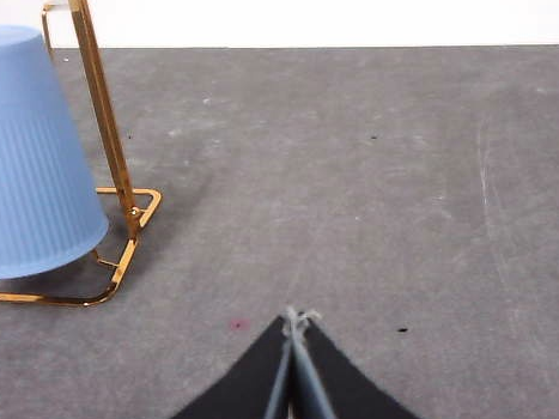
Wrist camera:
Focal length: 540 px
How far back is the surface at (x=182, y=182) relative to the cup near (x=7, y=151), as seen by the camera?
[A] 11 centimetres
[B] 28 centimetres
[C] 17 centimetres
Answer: C
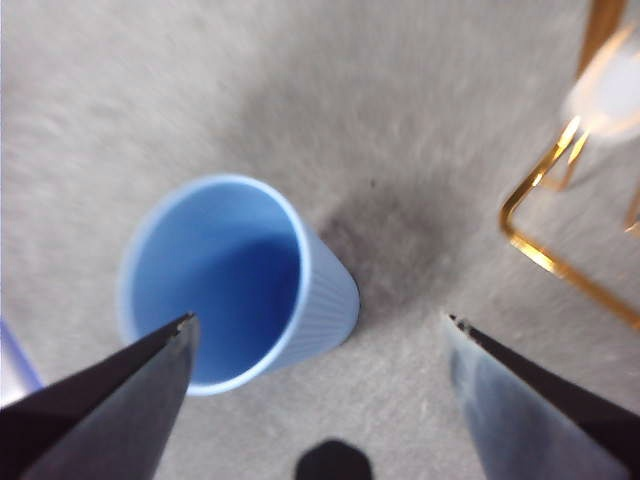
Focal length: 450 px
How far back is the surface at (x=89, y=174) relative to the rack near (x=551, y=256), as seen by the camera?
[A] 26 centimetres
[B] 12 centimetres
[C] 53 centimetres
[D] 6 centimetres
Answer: B
